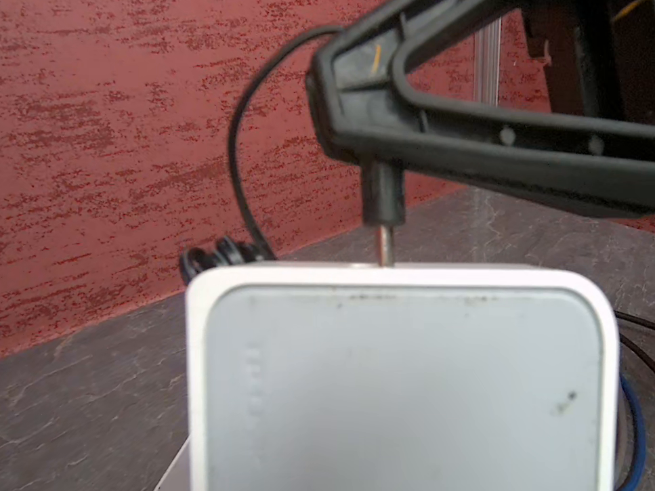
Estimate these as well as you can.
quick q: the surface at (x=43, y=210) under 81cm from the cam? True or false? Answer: True.
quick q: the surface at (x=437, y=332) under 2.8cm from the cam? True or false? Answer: False.
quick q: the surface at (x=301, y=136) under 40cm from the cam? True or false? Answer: False.
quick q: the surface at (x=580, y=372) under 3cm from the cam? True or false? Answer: False.
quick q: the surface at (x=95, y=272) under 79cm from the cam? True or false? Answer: True.
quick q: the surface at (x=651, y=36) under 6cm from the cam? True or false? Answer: False.
